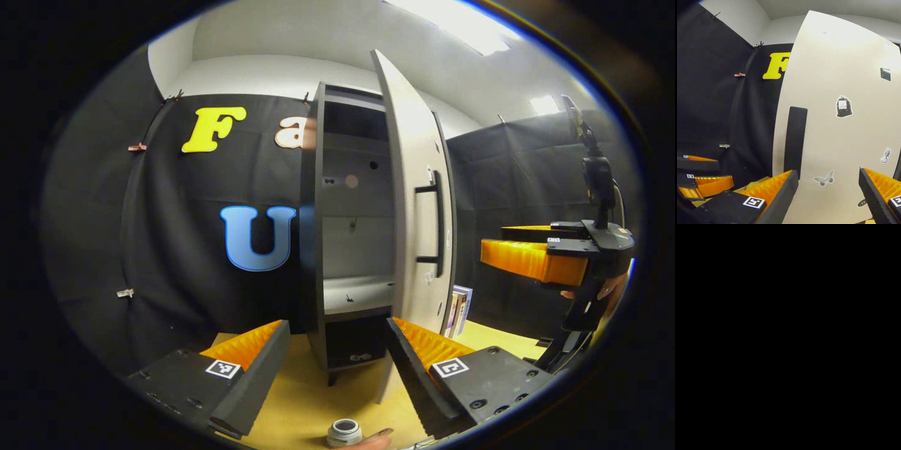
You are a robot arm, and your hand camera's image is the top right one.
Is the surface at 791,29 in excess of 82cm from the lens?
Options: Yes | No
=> Yes
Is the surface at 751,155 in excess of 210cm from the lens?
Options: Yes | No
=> No
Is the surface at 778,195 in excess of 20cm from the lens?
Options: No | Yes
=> No
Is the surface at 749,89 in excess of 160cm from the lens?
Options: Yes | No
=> No
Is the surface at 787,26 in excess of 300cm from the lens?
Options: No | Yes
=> No
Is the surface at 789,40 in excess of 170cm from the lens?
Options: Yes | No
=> No
